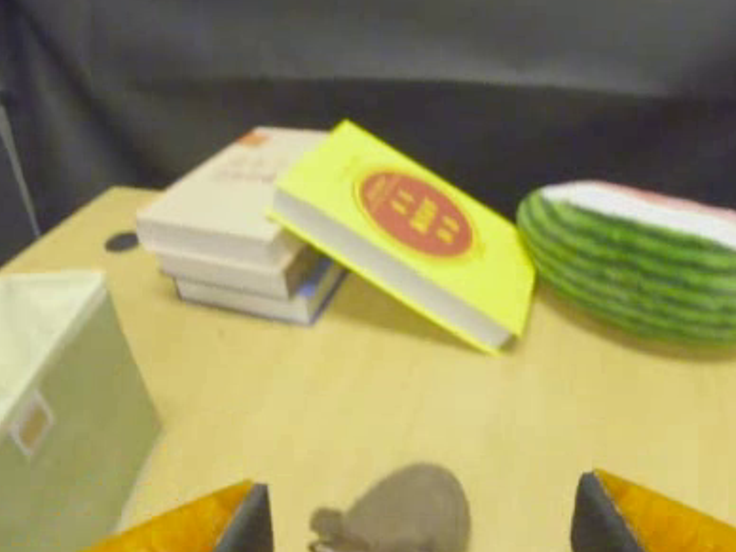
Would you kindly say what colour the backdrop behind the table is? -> Black or dark grey
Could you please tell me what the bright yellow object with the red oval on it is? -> It is a book.
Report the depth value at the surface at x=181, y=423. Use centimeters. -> 50.7
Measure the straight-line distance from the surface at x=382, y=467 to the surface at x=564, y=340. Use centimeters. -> 23.5
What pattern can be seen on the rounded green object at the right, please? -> Dark and light green stripes
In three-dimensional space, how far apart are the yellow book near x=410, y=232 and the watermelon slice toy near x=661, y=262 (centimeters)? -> 23.0
